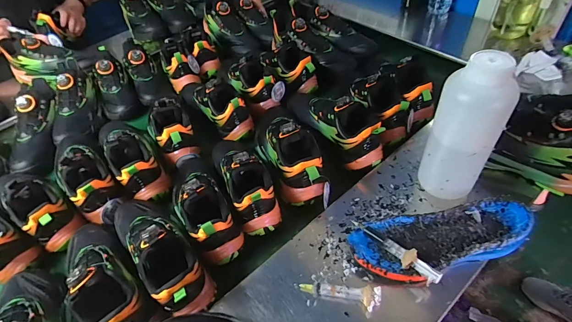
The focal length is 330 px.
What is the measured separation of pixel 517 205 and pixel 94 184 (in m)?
0.691

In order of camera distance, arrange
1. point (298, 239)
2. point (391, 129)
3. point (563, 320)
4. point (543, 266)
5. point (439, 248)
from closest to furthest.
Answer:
point (439, 248), point (298, 239), point (391, 129), point (563, 320), point (543, 266)

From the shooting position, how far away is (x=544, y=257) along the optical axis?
3.865 ft

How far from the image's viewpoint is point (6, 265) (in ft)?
1.807

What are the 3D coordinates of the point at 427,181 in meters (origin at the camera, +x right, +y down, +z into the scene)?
(0.250, 0.037, 0.581)

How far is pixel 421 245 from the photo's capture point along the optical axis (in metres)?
0.500

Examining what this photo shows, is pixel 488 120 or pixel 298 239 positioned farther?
pixel 298 239

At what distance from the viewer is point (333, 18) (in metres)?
0.936

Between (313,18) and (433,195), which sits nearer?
(433,195)

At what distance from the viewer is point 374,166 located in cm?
65.3

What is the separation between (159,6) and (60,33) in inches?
12.54

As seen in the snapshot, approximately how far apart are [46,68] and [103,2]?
0.698 metres

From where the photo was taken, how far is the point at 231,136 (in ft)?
2.428

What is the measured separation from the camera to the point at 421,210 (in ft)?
1.875

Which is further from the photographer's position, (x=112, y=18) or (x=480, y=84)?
(x=112, y=18)

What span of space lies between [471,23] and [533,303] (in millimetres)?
956

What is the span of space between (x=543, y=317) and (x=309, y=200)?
106.4cm

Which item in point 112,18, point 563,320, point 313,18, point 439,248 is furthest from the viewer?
point 112,18

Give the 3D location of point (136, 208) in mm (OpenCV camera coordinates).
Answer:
(-274, 86, 603)

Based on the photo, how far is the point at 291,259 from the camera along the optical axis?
53.6cm

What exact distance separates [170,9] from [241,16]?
0.794 ft

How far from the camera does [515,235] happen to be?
48.3 centimetres

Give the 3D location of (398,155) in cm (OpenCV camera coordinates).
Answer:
(22.6, -1.1, 65.8)
